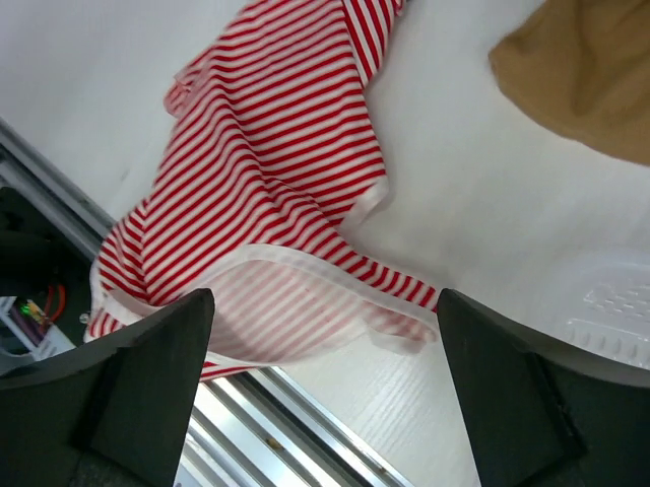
Comparing point 324,339 with point 470,371, the nearer to the camera is point 470,371.
The z-distance from the camera to point 267,311 is 34.0 centimeters.
The range from the camera to point 578,206 is 28.3 centimeters.
The segment joining point 578,206 and point 324,339 has a length of 21.4 centimeters.
